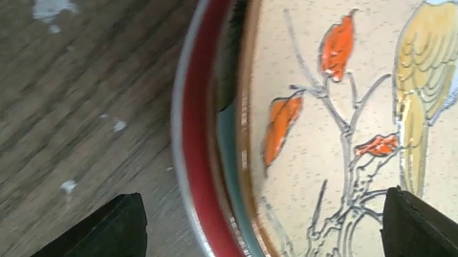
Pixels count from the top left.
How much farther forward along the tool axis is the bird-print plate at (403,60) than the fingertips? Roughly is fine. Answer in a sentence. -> For the fingertips to be even with the bird-print plate at (403,60), the arm must advance 70 mm.
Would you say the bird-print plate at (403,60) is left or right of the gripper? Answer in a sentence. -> To reach the bird-print plate at (403,60), the hand has to go right.
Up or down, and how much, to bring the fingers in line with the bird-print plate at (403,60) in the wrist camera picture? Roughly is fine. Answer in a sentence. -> In the tool frame, the up-or-down offset from the tool line to the bird-print plate at (403,60) is 14 mm up.
